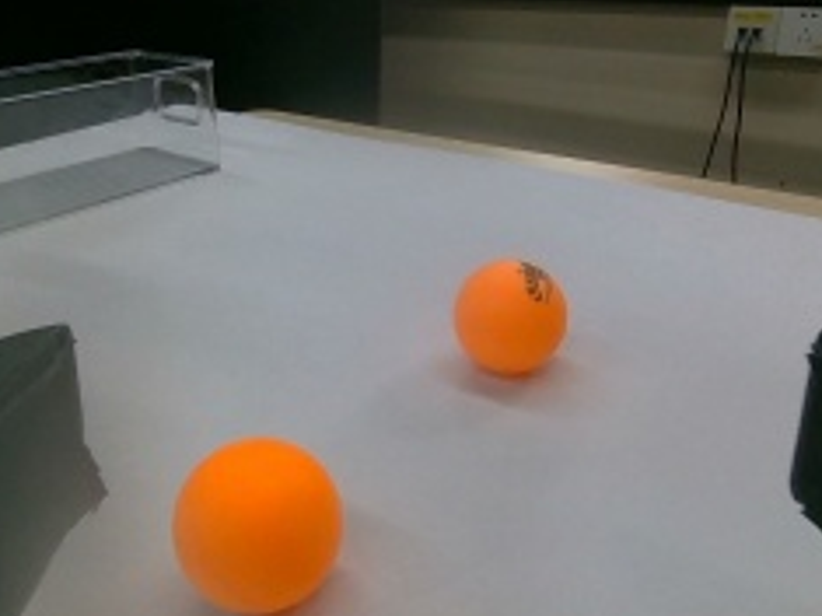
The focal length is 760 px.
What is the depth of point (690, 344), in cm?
28.8
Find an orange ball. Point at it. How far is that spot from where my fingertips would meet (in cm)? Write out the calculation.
Where the fingertips would meet: pixel (426, 348), depth ≈ 11.2 cm
Orange ball: pixel (257, 519), depth ≈ 16.2 cm
Ahead = object depth - fingertip depth = 16.2 - 11.2 = 5.0 cm
Right of the fingertips ≈ -3.2 cm
Down from the fingertips ≈ 4.0 cm
Distance = √(ahead² + right² + down²) = √(5.0² + (-3.2)² + 4.0²) = 7.2 cm
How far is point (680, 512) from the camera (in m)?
0.208
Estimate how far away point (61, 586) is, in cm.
19.3
